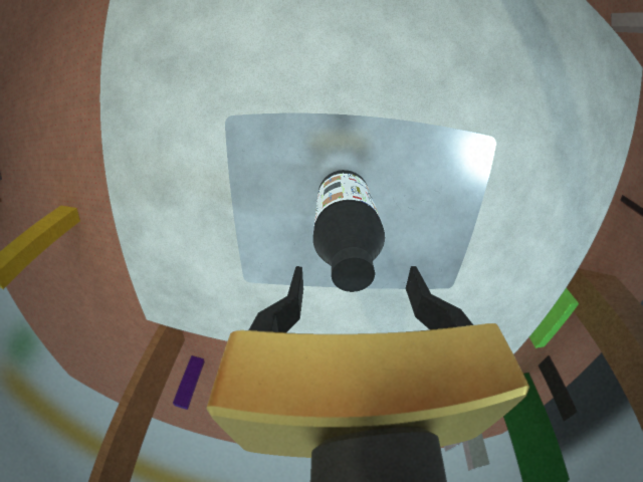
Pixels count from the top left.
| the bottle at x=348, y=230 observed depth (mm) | 189 |
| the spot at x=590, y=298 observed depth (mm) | 1015 |
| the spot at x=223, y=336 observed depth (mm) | 461 |
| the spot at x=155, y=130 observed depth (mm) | 263 |
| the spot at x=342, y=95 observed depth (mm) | 247 |
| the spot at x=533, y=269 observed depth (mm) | 359 |
